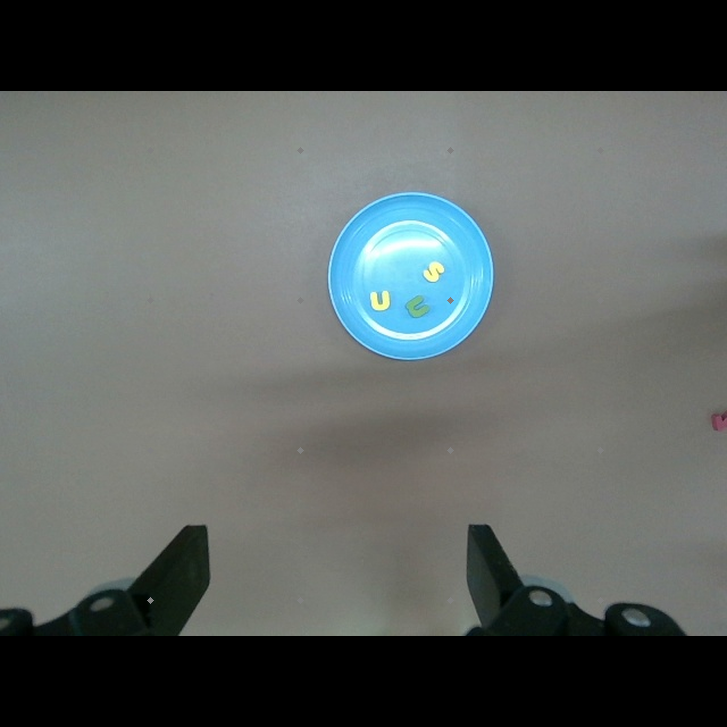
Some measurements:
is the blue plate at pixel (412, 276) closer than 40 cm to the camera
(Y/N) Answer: N.
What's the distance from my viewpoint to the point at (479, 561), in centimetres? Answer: 13.4 cm.
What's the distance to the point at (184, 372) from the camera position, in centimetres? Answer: 57.9 cm.
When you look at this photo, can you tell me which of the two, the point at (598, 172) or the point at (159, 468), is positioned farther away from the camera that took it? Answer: The point at (159, 468).
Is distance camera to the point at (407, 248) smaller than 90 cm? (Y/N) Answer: Y.
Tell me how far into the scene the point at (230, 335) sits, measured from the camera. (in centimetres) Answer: 56.9 cm.
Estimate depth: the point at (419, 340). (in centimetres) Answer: 55.3 cm.
